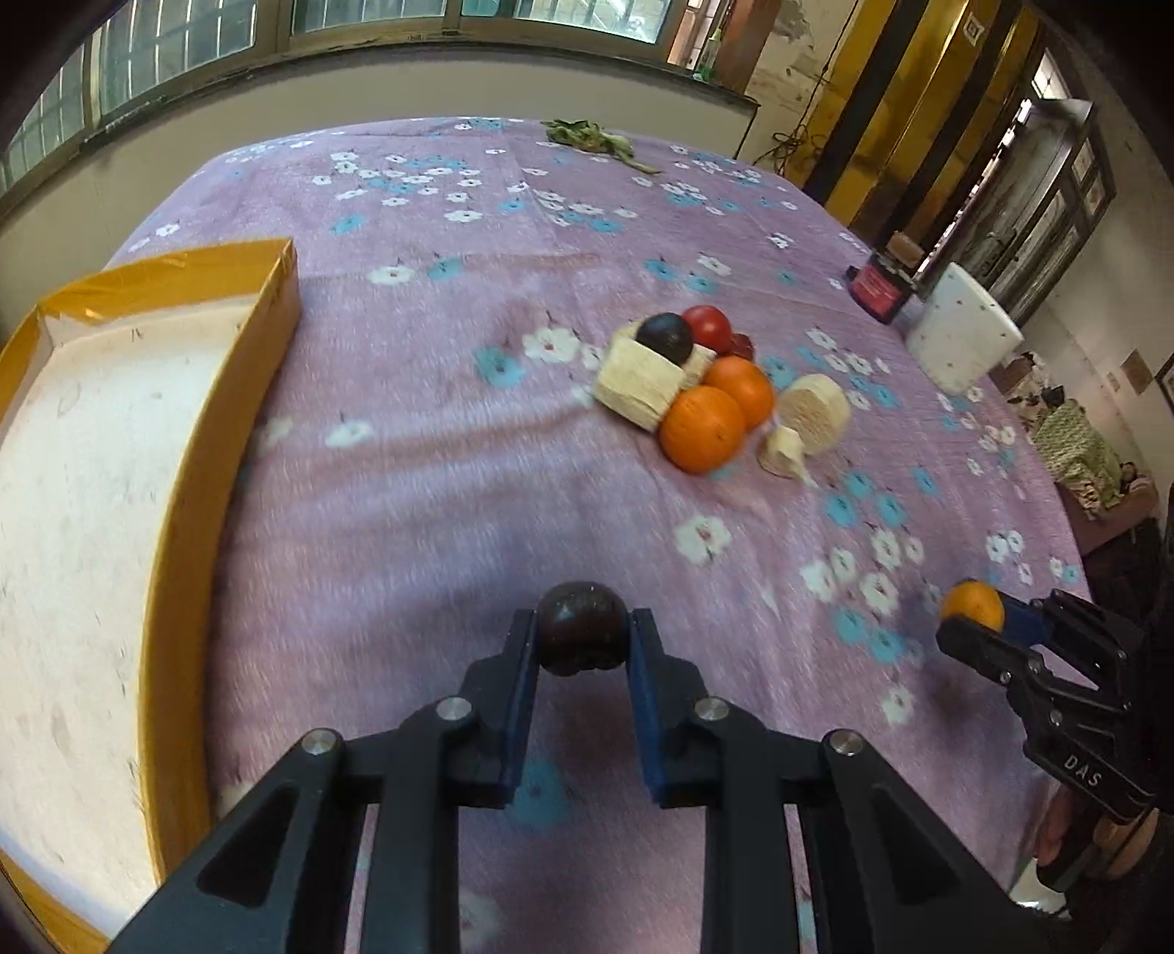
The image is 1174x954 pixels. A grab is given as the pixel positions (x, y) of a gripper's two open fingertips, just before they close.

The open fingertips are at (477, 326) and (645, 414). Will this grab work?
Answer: No

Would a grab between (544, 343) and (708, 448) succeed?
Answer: No

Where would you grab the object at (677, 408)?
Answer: [[636, 454], [700, 374]]

